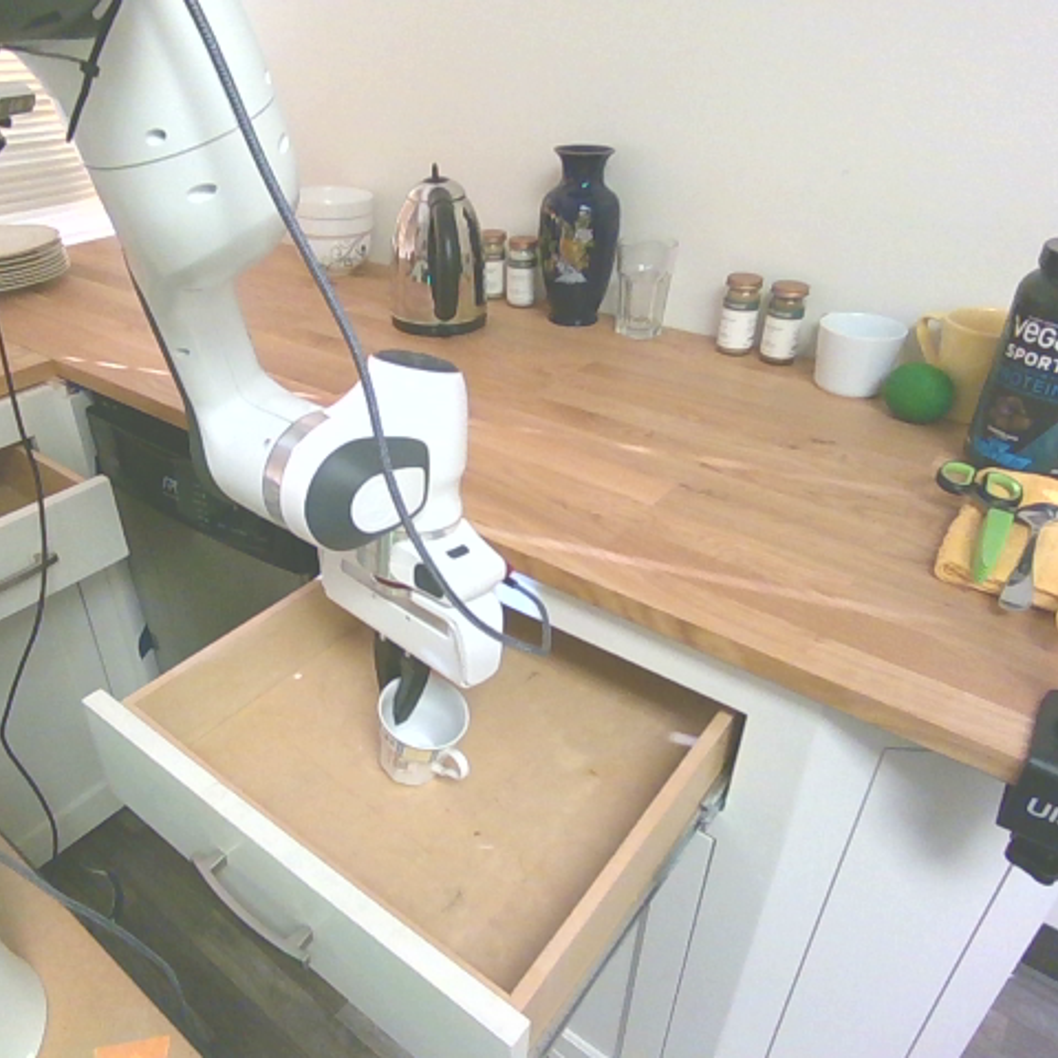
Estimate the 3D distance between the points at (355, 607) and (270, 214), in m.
0.405
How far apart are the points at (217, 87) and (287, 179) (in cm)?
6.3
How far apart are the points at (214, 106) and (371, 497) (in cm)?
26.5
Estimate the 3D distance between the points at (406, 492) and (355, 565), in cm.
17.3
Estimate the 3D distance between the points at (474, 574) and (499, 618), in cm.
4.6
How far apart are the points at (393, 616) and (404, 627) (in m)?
0.015
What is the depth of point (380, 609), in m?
0.761
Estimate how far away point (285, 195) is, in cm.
46.7
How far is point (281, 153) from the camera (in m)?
0.455
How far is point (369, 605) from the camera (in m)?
0.772
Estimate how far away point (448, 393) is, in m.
0.645
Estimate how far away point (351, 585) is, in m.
0.784
